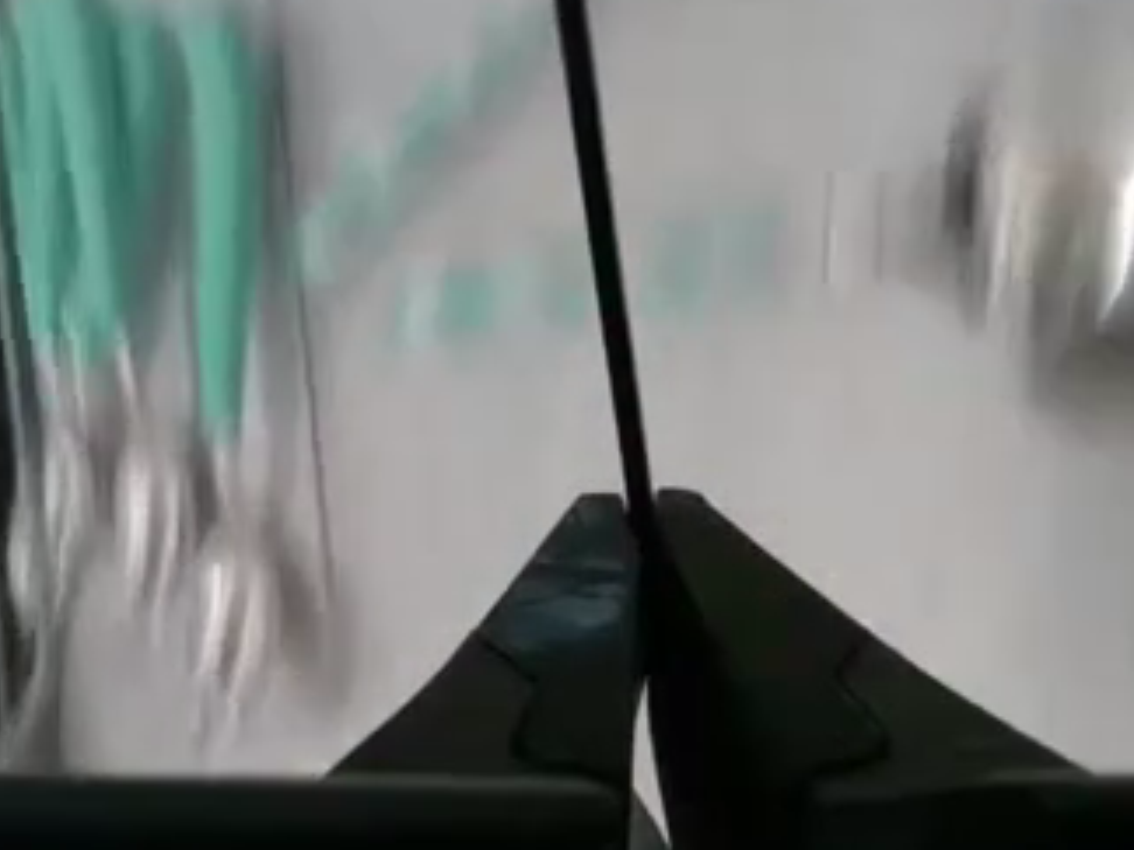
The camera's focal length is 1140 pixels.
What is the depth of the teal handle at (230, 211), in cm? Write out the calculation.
Physical span ≈ 10.8 cm
Edge pixels: (220, 1), (241, 420)
Span in the image = √((241 − 220)² + (420 − 1)²) = 420 px
Depth = focal length × physical span ÷ span in the image = 1140 × 10.8 ÷ 420 = 29.3 cm
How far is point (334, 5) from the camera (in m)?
0.276
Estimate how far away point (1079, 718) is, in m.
0.182
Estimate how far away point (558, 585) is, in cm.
8.4
